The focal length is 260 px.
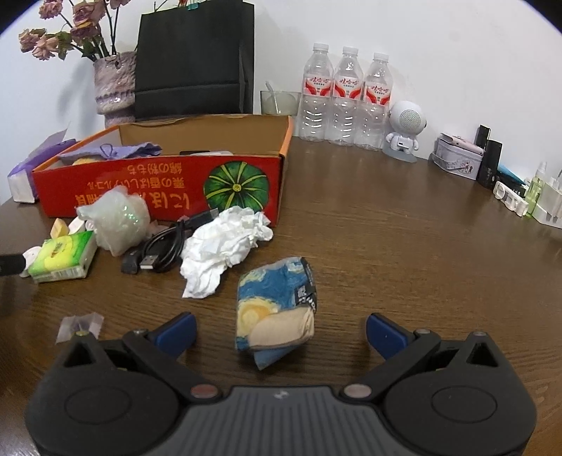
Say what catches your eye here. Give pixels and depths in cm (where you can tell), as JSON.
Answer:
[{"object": "blue painted sock", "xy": [277, 309], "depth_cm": 15.0}, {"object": "black paper bag", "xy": [194, 60], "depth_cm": 39.7}, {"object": "green tissue pack", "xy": [63, 258], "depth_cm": 16.8}, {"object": "black USB cable", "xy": [161, 251]}, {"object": "red cardboard box", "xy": [168, 182], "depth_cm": 22.2}, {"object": "plastic-wrapped ball", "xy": [115, 219], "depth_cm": 17.6}]

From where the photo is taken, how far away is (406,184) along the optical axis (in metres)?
0.382

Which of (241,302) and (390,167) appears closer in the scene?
(241,302)

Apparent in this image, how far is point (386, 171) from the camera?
0.422 meters

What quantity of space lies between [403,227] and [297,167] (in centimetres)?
19.5

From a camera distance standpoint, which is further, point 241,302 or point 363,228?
point 363,228

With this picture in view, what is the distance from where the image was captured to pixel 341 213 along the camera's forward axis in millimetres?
283

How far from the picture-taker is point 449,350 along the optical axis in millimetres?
74

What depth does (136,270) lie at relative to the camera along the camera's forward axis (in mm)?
189

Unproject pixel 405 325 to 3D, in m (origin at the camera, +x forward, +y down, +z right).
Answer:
(0.168, 0.051, 0.089)

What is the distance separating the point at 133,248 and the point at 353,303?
0.188 meters

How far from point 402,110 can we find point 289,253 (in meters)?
0.445

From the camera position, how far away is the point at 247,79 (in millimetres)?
457

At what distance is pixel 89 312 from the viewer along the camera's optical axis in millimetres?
154

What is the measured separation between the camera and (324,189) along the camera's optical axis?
1.091 feet

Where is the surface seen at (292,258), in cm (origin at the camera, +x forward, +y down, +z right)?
(18.3, 0.3, 0.8)

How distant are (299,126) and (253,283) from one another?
1.534 feet

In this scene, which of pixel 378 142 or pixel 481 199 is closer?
pixel 481 199
